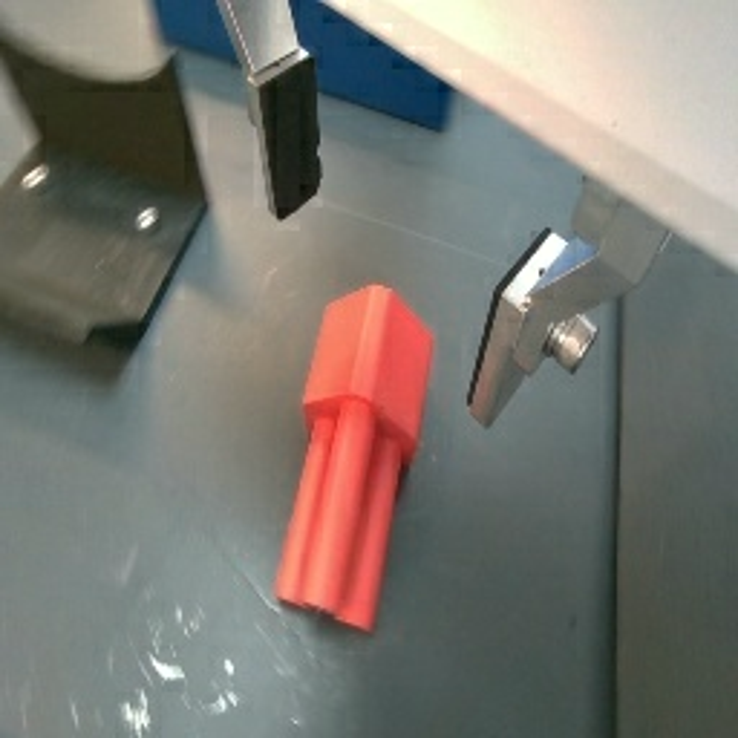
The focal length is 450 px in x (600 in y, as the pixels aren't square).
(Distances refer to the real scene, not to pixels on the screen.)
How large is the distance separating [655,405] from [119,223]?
0.978 ft

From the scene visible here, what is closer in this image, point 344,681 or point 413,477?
point 344,681

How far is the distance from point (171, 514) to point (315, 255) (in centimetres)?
13.3

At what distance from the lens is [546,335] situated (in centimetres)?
10.3

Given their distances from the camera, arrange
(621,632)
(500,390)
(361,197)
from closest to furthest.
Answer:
(500,390) → (621,632) → (361,197)

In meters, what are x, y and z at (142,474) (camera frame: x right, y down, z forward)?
(-0.103, 0.037, 0.212)

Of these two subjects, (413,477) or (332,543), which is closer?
(332,543)

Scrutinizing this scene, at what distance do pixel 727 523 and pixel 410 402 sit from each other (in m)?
0.13

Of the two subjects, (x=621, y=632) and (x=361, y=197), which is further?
(x=361, y=197)

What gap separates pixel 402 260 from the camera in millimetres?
269

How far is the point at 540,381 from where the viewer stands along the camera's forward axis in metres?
0.24

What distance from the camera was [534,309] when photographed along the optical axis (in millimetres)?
101

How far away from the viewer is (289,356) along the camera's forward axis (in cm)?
24.1

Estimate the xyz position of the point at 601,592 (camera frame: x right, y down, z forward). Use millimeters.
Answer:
(108, 75, 200)

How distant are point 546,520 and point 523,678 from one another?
0.178 ft

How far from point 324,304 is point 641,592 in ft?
0.60

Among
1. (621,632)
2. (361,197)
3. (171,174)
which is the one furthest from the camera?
(361,197)

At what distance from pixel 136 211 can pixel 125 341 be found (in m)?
0.07

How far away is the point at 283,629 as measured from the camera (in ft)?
0.62

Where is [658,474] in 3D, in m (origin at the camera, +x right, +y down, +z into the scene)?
(0.134, 0.036, 0.201)

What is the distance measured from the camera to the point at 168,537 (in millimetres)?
201

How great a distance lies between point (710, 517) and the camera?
179 mm

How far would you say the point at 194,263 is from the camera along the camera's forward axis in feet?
0.86
